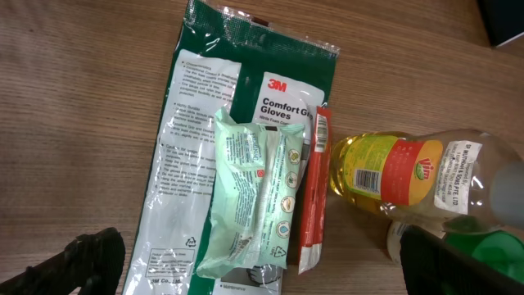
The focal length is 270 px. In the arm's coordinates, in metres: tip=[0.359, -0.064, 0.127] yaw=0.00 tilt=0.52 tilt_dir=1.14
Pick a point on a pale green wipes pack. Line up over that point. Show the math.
Pale green wipes pack: pixel (259, 147)
Where the gripper would land: (229, 195)
Offset right in the image ~ 0.020 m
Offset up in the image ~ 0.035 m
Image right, in the arm's axes = (cos(yaw), sin(yaw)) = (cos(0.00), sin(0.00)) = (1.000, 0.000)
Image up, in the arm's axes = (-sin(yaw), cos(yaw)) = (0.000, 1.000)
Move = offset right * image right + offset up * image up = 0.020 * (1.000, 0.000) + 0.035 * (0.000, 1.000) = (0.020, 0.035) m
Target = tip + move = (0.359, -0.064) + (0.020, 0.035) = (0.379, -0.029) m
Length of the move = sqrt(0.020**2 + 0.035**2) = 0.040 m
Already lined up (within 0.02 m)? 0.040 >= 0.02, so no
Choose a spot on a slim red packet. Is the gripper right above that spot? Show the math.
Slim red packet: pixel (312, 226)
Where the gripper would land: (229, 195)
Offset right in the image ~ 0.074 m
Offset up in the image ~ -0.032 m
Image right, in the arm's axes = (cos(yaw), sin(yaw)) = (cos(0.00), sin(0.00)) = (1.000, 0.000)
Image up, in the arm's axes = (-sin(yaw), cos(yaw)) = (0.000, 1.000)
Move = offset right * image right + offset up * image up = 0.074 * (1.000, 0.000) + (-0.032) * (0.000, 1.000) = (0.074, -0.032) m
Target = tip + move = (0.359, -0.064) + (0.074, -0.032) = (0.433, -0.096) m
Length of the move = sqrt(0.074**2 + (-0.032)**2) = 0.081 m
Lined up (within 0.02 m)? 0.081 >= 0.02, so no
